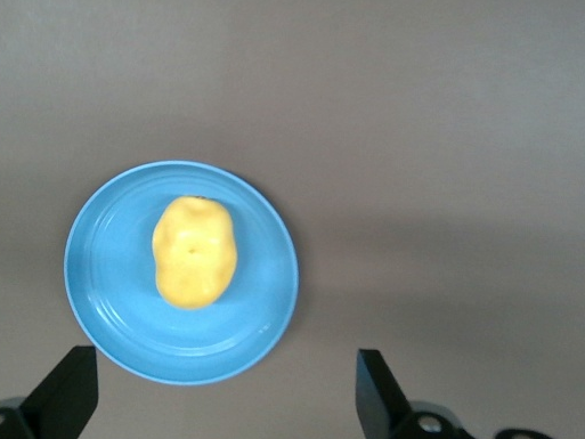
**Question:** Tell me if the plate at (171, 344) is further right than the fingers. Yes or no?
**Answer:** No.

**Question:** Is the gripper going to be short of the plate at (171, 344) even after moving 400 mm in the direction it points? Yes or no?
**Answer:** No.

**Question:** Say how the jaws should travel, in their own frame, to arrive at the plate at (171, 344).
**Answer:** Left 67 mm, then down 101 mm, then forward 227 mm.

